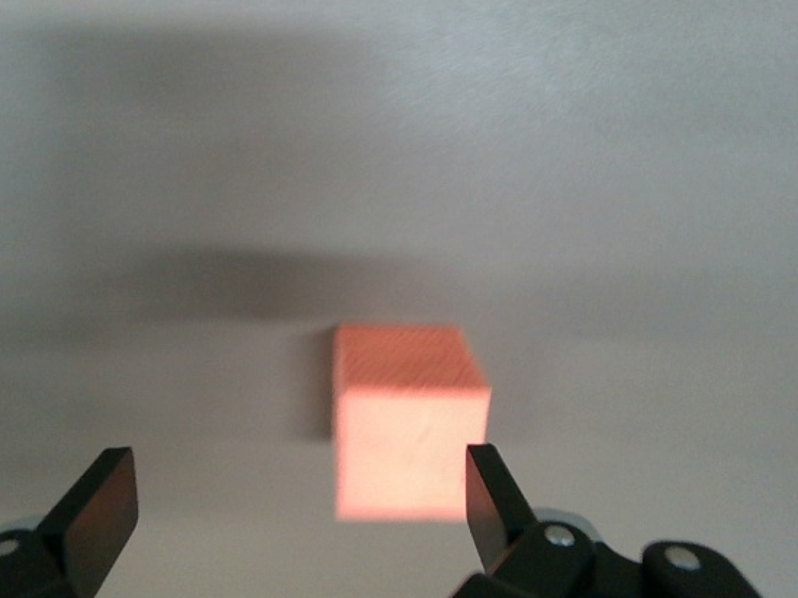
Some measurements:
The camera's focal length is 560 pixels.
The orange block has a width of 2.5 inches.
